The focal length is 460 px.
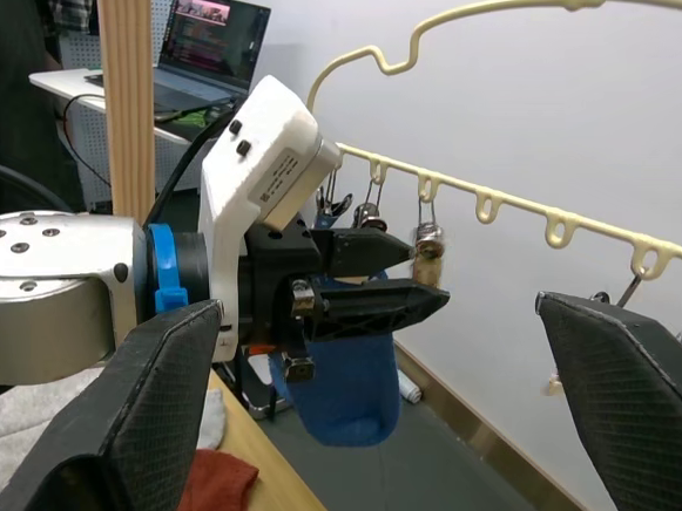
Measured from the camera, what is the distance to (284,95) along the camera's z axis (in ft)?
0.51

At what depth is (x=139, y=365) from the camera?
0.07 metres

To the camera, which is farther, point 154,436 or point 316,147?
point 316,147

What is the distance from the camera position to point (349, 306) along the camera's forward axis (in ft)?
0.67

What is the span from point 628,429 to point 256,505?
1.025 feet

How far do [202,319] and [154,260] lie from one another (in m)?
0.09

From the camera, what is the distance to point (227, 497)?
0.32m

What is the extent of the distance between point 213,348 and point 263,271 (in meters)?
0.08

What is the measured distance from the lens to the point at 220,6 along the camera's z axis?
1.34m

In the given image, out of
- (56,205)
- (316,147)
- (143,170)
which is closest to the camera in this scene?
(316,147)

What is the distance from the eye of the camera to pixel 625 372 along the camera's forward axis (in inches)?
2.91

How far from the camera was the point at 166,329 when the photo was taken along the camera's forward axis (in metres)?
0.08

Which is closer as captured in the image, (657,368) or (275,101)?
(657,368)

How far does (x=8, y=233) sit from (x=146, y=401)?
0.14 metres

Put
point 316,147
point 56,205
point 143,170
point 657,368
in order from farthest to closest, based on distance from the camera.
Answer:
point 143,170
point 56,205
point 316,147
point 657,368

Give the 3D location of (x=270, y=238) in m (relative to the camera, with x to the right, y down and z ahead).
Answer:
(-0.028, -0.007, 0.185)

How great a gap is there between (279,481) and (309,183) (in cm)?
27.0

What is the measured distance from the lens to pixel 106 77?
0.43 m

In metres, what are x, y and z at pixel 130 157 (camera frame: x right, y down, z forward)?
(-0.222, -0.103, 0.482)

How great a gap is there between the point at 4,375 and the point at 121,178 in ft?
1.22

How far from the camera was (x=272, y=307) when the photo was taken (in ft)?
0.63

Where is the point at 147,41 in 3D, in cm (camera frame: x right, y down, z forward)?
(-18.3, -20.3, 43.2)

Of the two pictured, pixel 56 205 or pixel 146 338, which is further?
pixel 56 205
